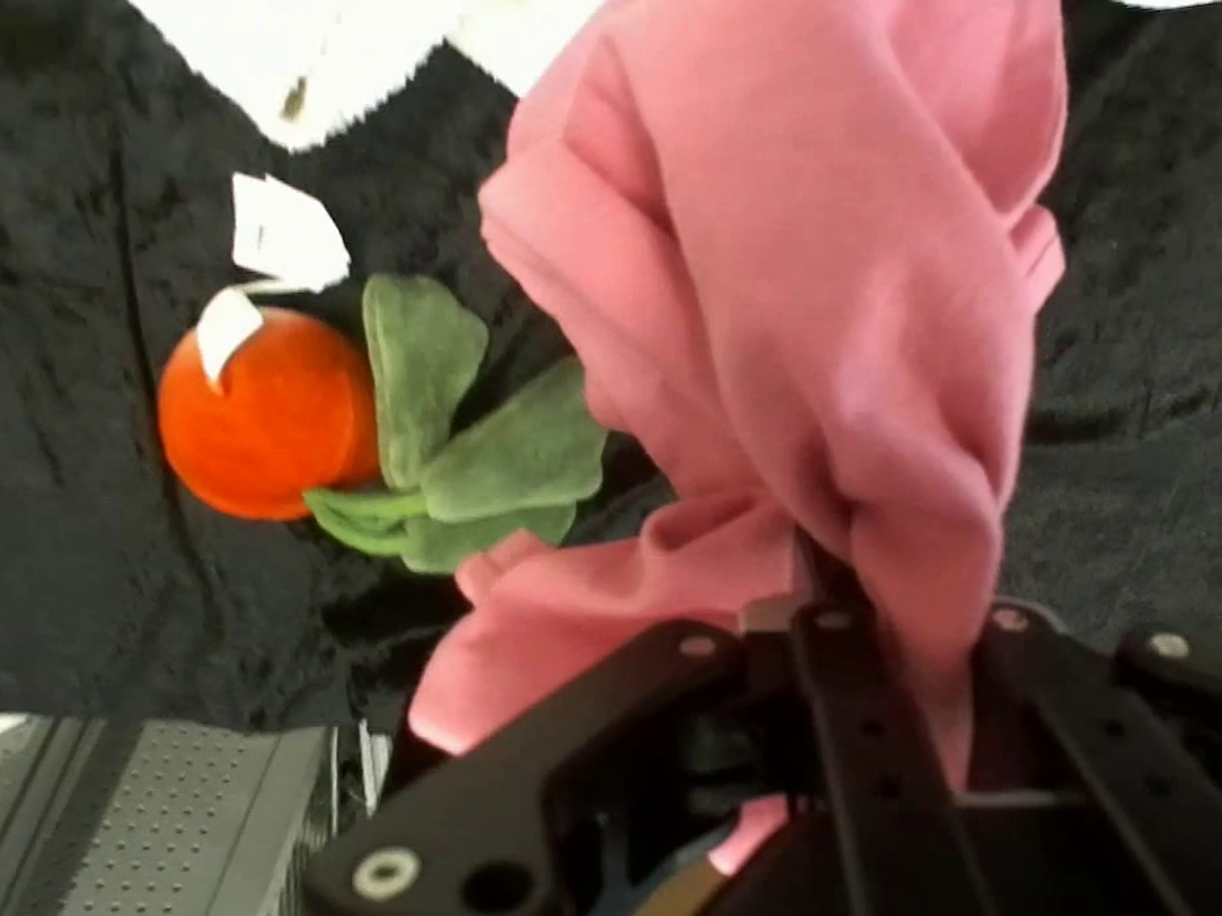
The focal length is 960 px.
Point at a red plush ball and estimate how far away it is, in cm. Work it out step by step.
Location: (268, 411)
Edge pixels: (159, 426), (373, 406)
Apparent size = √((373 - 159)² + (426 - 406)²) = 215 px
Actual size ≈ 7.1 cm
Depth = focal length · actual size / apparent size = 960 · 7.1 / 215 = 31.7 cm
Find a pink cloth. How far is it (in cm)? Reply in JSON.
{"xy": [821, 235], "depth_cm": 11.9}
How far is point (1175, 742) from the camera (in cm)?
9.6
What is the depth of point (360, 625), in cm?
42.5
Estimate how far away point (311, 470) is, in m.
0.33
